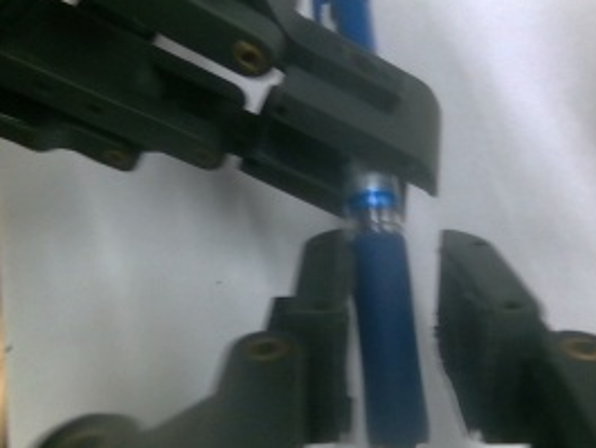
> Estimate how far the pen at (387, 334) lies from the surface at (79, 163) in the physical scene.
About 14.7 cm, straight-line.
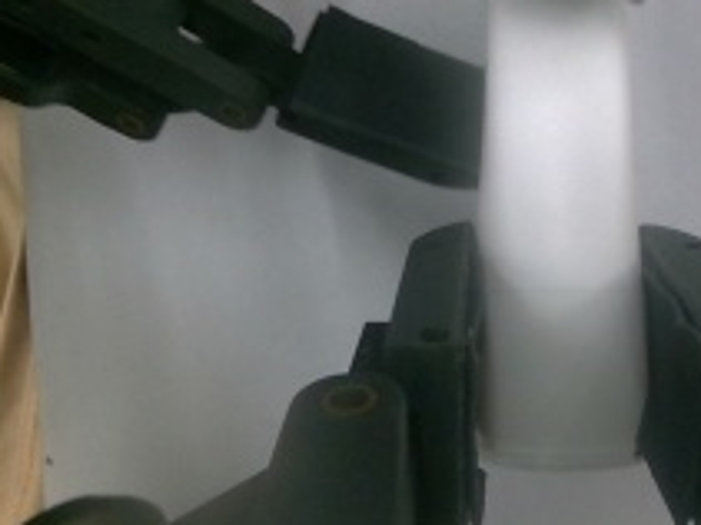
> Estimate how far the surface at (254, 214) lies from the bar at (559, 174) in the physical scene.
About 11.5 cm, straight-line.
